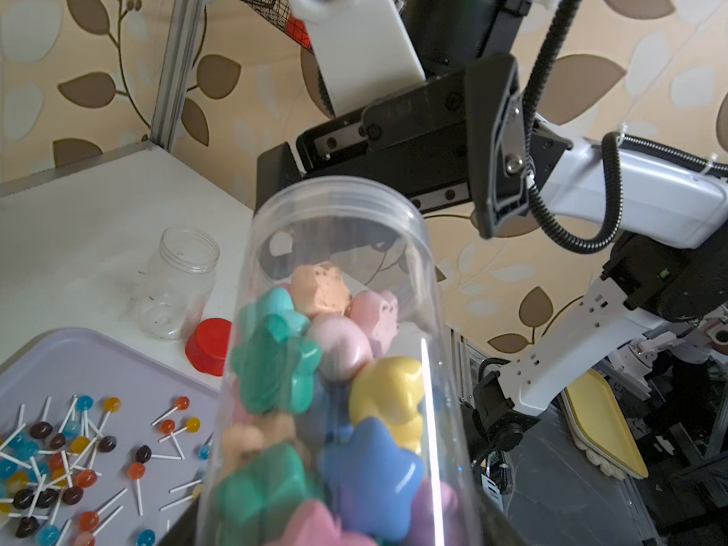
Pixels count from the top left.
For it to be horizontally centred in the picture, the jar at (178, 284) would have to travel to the right.
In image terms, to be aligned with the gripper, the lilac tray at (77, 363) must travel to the right.
